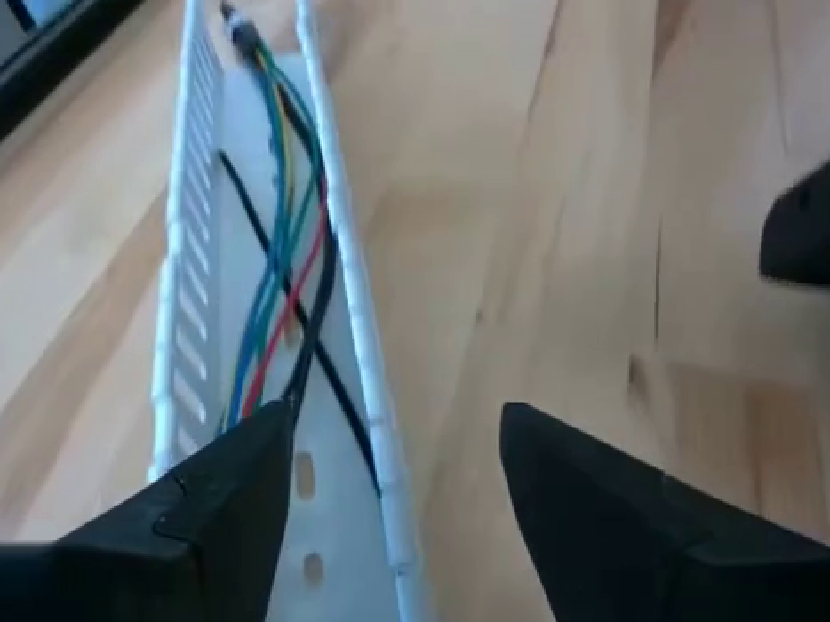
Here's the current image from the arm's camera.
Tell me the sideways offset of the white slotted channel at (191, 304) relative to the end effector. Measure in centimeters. Left: 5.9 cm.
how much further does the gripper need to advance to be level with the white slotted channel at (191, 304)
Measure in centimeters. 7.6 cm.
